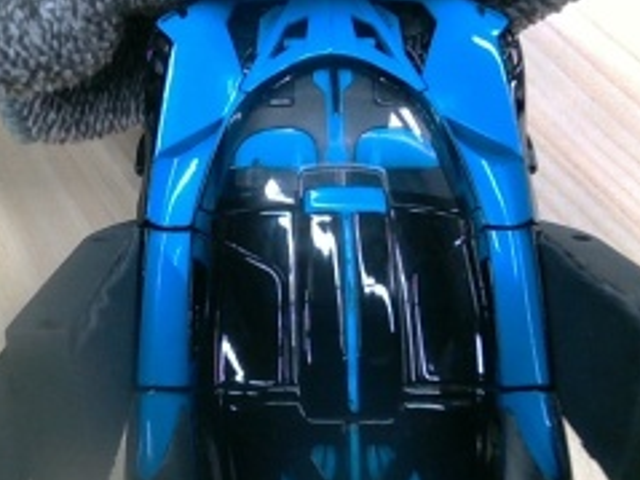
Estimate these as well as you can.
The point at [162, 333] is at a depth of 7.9 cm.
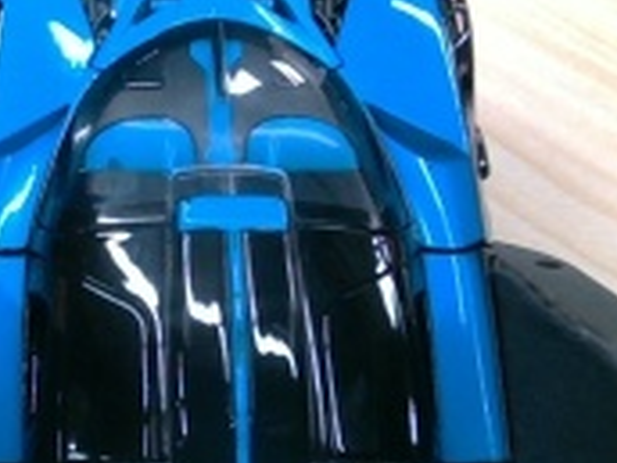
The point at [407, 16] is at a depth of 9.6 cm.
